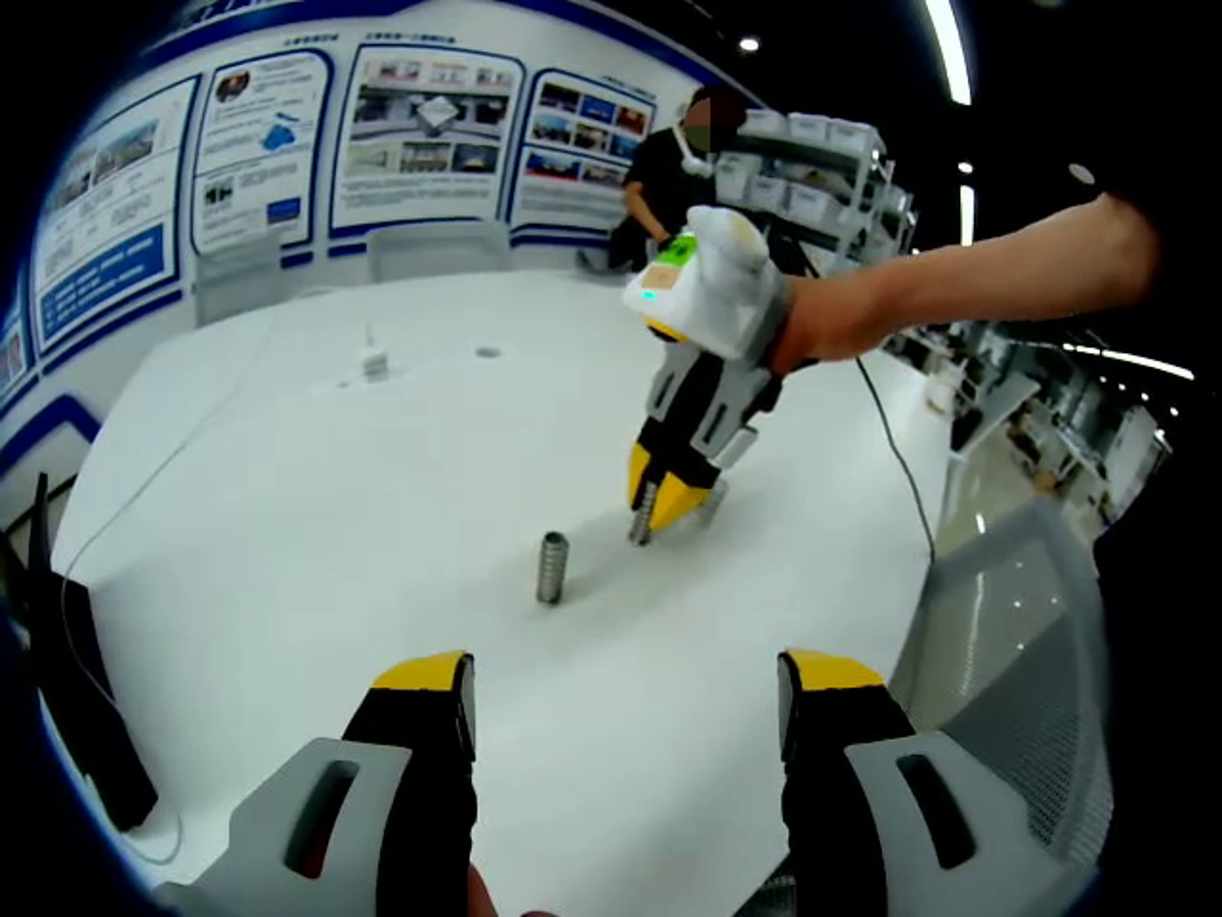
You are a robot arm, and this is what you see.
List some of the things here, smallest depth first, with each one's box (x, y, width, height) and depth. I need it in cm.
- small white device: [359, 323, 31, 61]; 40.1 cm
- white chair: [369, 222, 141, 61]; 85.4 cm
- small white device: [672, 126, 42, 54]; 121.3 cm
- white storage bin: [785, 185, 57, 46]; 194.9 cm
- metal shelving rack: [726, 128, 190, 145]; 201.7 cm
- white storage bin: [748, 176, 41, 38]; 211.4 cm
- white storage bin: [714, 153, 48, 51]; 216.9 cm
- white storage bin: [861, 231, 34, 33]; 250.7 cm

